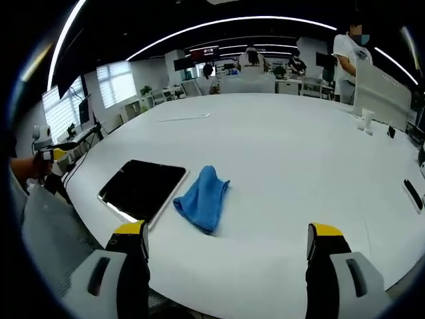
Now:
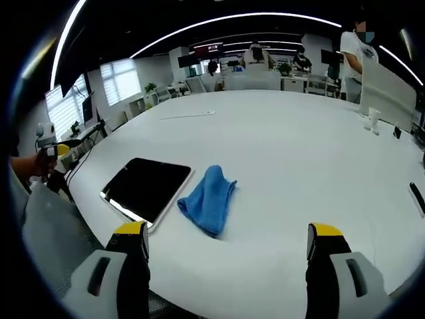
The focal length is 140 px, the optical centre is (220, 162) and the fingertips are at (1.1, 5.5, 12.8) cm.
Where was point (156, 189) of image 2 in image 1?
[152, 190]
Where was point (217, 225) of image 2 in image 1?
[212, 222]
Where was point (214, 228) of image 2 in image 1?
[208, 224]
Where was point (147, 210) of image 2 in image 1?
[143, 210]
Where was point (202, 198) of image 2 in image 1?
[197, 197]
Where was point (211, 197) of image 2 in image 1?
[206, 196]
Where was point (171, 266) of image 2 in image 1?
[171, 266]
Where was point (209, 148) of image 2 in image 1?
[204, 149]
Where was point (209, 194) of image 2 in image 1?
[204, 194]
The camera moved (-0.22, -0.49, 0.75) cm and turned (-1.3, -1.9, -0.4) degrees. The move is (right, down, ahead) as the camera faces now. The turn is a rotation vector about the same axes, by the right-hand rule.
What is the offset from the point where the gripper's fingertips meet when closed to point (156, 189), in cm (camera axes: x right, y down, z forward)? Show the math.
Match in image 1: (152, 190)
Lens distortion: small
Without the rotation = (152, 190) rotated by (1.3, 1.9, 0.4) degrees = (158, 186)
Parallax in y = 186 - 189 = -3 px, too small to triangulate
Depth by eye ~ 24.6 cm
Right of the camera ~ -12.2 cm
Down from the camera ~ 5.3 cm
Offset = (right, down, depth) - fingertips = (-12.2, 5.3, 24.6) - (1.1, 5.5, 12.8) = (-13.3, -0.2, 11.8) cm
Between the fingers? no
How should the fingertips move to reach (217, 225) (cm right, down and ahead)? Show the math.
Match in image 1: (212, 222)
Lens distortion: small
Without the rotation = (212, 222) rotated by (1.3, 1.9, 0.4) degrees = (216, 218)
Parallax in y = 218 - 225 = -7 px, too small to triangulate
Depth by eye ~ 16.8 cm
Right of the camera ~ -0.3 cm
Down from the camera ~ 8.2 cm
Offset = (right, down, depth) - fingertips = (-0.3, 8.2, 16.8) - (1.1, 5.5, 12.8) = (-1.4, 2.7, 4.0) cm
Between the fingers? no
